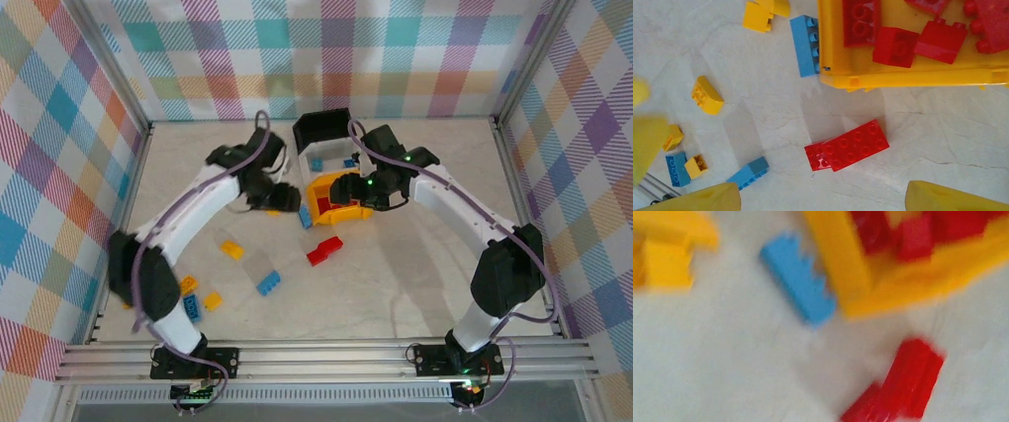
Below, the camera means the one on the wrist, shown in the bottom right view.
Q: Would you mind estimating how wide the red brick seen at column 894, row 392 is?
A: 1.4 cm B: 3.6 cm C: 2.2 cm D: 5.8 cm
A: B
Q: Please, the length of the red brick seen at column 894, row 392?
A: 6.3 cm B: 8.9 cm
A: A
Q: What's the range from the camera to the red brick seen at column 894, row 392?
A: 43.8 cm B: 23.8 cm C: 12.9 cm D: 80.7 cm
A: B
